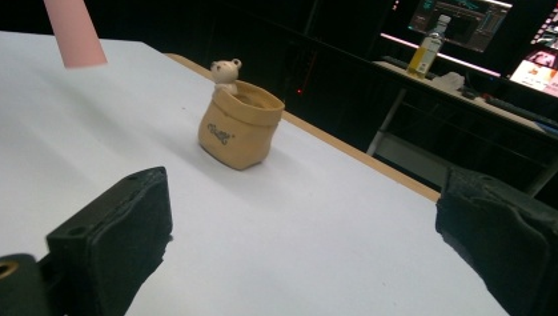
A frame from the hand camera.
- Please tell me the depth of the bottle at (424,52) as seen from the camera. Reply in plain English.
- 119.5 centimeters or so.
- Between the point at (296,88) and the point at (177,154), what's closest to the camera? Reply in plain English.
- I'd say the point at (177,154).
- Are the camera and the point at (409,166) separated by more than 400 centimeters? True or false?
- false
